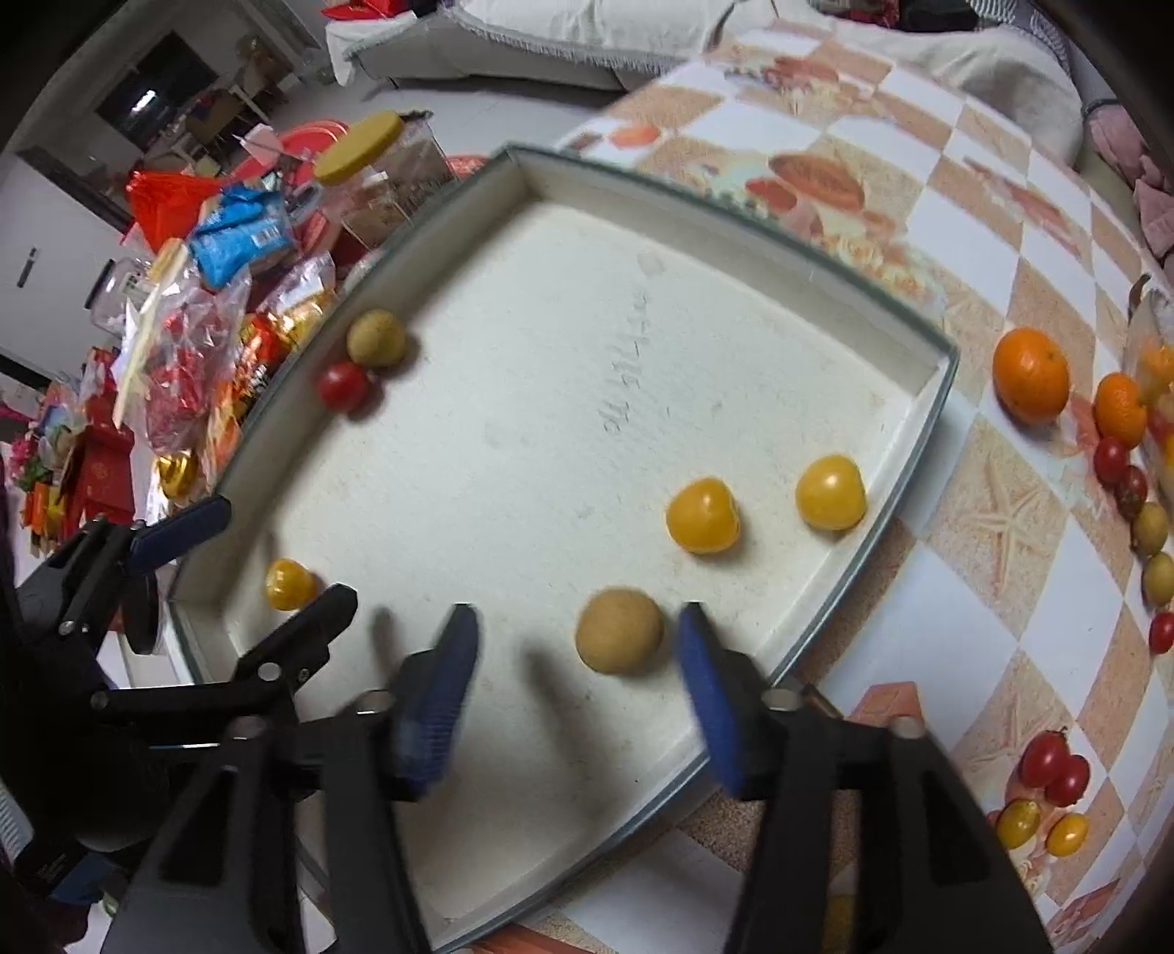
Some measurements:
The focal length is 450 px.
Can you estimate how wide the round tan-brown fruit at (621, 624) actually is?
23 millimeters

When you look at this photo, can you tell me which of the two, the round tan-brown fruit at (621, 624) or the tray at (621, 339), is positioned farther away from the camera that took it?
the tray

